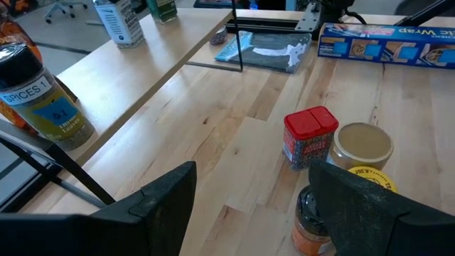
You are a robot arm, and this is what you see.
Is a left pan the correct fix for the gold-lidded jar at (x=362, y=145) being off-centre?
no

Suppose the image were accidentally flipped horizontally. Would the black lid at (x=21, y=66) then show up to the right or left of the gold-lidded jar?
right

If the gripper and the black lid were listed in the camera's left-to-right order, would the black lid come first?
yes

Pulling a blind down over this picture from the top, which disappears first: the black lid or the gold-lidded jar?
the black lid

